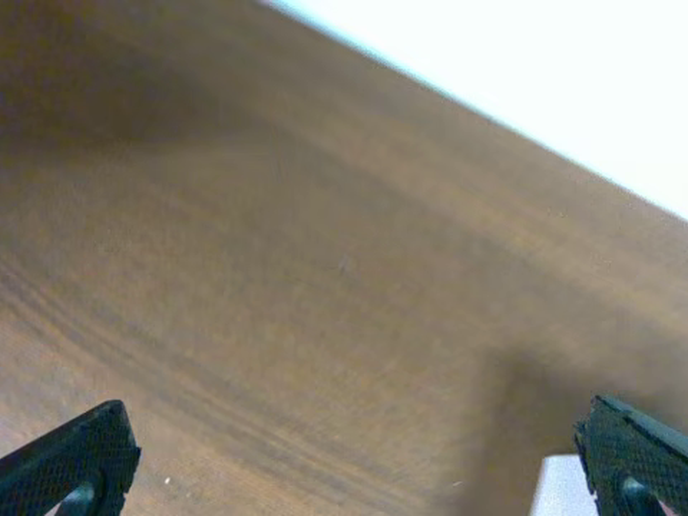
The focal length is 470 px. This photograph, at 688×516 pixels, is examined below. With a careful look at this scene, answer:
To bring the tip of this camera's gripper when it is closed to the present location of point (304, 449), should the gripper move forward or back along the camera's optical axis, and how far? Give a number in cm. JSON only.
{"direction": "forward", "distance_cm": 25.0}

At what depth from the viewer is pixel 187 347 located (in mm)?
366

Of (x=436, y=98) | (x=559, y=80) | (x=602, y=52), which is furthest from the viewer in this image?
(x=436, y=98)

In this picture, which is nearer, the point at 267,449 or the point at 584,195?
the point at 267,449

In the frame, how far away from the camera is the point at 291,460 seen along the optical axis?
0.341m

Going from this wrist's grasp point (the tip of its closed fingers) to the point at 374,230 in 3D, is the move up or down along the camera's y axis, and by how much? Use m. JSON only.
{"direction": "up", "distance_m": 0.060}

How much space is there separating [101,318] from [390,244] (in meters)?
0.246

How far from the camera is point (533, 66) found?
44.2cm

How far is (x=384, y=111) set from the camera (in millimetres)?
490

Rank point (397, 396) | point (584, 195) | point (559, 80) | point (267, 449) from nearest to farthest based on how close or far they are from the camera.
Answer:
point (267, 449), point (397, 396), point (559, 80), point (584, 195)

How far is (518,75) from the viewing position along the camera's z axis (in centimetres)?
45.7

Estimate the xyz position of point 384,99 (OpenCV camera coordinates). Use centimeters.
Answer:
(4.4, -16.9, 49.6)

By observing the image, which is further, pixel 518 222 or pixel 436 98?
pixel 436 98

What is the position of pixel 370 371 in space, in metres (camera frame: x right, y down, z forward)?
(0.022, 0.092, 0.375)

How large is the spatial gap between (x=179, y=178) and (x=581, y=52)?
38.1cm

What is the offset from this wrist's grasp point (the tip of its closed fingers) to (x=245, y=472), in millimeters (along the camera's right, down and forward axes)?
(-73, 120, 240)

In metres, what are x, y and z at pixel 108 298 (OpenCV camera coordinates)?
(-0.187, 0.033, 0.376)

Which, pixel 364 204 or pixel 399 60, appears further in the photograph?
pixel 399 60

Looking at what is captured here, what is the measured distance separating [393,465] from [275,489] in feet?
0.287

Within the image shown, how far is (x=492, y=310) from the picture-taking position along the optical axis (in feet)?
1.342

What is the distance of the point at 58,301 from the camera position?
370 millimetres

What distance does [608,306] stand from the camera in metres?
0.424

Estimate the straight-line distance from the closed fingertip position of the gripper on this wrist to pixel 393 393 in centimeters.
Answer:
28.7

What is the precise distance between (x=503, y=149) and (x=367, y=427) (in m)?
0.317

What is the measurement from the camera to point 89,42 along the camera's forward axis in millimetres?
482

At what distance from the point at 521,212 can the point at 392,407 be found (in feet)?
0.765

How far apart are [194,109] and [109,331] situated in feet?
0.745
